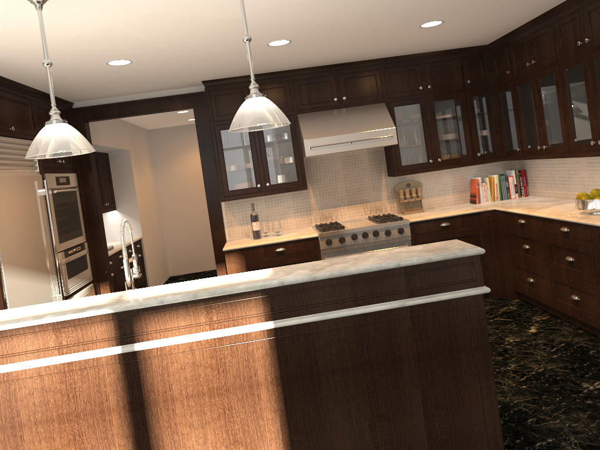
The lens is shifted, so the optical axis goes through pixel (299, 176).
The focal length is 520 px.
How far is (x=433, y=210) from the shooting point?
5.62 meters

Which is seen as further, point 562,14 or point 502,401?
point 562,14

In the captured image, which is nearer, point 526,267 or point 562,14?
point 562,14

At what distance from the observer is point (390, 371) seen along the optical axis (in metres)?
2.40

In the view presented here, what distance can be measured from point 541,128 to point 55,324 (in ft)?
13.9

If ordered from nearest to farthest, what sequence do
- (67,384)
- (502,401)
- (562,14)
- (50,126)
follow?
1. (67,384)
2. (50,126)
3. (502,401)
4. (562,14)

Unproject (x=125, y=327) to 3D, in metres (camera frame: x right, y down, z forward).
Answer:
(-0.78, 0.68, 2.31)

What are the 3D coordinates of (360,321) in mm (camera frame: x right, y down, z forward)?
(279, 671, 2381)

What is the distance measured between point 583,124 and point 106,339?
3.79 meters

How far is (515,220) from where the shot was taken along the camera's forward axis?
4.83m

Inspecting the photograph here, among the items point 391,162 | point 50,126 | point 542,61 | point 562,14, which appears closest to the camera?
point 50,126

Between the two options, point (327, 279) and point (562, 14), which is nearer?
point (327, 279)

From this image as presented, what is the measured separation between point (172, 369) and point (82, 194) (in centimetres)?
355

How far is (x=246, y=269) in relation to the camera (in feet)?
16.5

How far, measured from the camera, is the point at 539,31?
454 centimetres

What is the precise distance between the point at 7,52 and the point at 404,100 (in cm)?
366

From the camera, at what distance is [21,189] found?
13.3 feet

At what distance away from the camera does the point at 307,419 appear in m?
2.38

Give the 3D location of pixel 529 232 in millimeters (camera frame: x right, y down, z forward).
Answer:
(2045, 501, 4612)

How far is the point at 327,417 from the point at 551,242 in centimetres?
277

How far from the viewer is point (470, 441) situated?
2.44 m

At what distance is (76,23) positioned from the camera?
300cm

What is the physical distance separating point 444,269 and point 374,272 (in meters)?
0.33
